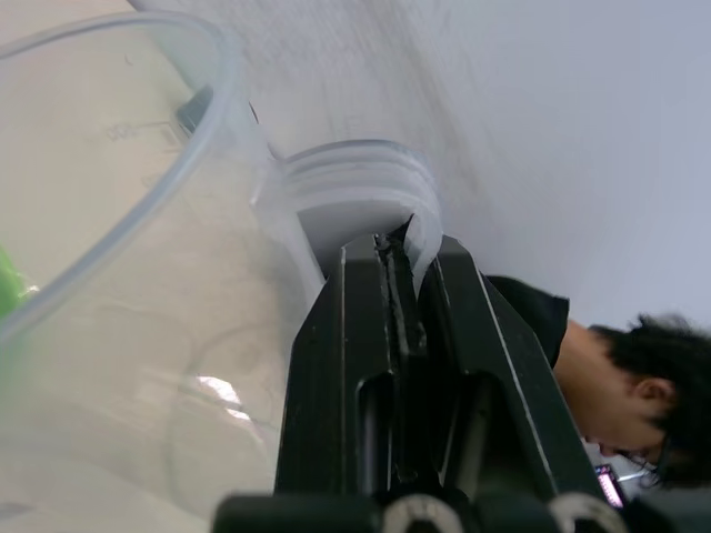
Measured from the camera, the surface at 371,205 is 0.08 m away.
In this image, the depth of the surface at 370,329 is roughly 0.06 m.
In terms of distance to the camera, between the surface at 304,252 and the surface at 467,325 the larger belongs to the surface at 304,252.
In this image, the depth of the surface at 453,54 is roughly 0.59 m.
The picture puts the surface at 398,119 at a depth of 0.63 m.
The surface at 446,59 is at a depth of 0.59 m.
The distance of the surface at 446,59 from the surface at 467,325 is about 0.61 m.
